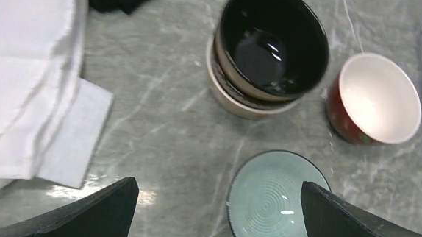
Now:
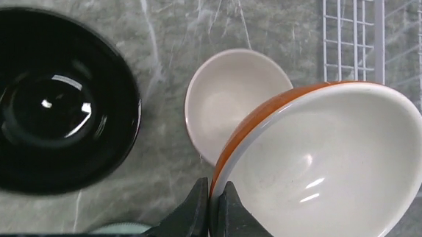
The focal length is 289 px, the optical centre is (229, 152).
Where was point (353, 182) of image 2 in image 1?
out of view
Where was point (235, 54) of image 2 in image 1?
[372, 57]
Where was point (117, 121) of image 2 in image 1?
[304, 70]
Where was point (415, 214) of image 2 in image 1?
out of view
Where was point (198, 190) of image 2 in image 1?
on the gripper
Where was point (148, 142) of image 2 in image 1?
[292, 120]
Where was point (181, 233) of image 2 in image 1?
on the gripper
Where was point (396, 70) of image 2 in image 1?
out of view
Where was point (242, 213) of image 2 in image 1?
on the gripper
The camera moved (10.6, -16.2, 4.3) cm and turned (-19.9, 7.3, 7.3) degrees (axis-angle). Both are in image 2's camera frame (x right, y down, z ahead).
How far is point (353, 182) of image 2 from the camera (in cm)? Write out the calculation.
Match in image 1: out of view, so can't triangulate
Depth ≈ 17.0 cm
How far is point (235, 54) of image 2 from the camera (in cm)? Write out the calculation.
Match in image 1: (372, 57)
Lens distortion: small
Without the rotation = (372, 57) rotated by (19.9, -7.3, -7.3) degrees = (331, -84)
Disparity in y = -84 − 54 = -138 px
Pixels from centre = -84 − 152 = -236 px
Depth = (focal length × move down − pixels from centre × move ahead) ÷ disparity = (289 × (-16.2) − (-236) × 4.3) ÷ (-138) = (-4681.8 − (-1014.8)) ÷ (-138) = -3667 ÷ (-138) = 26.6 cm
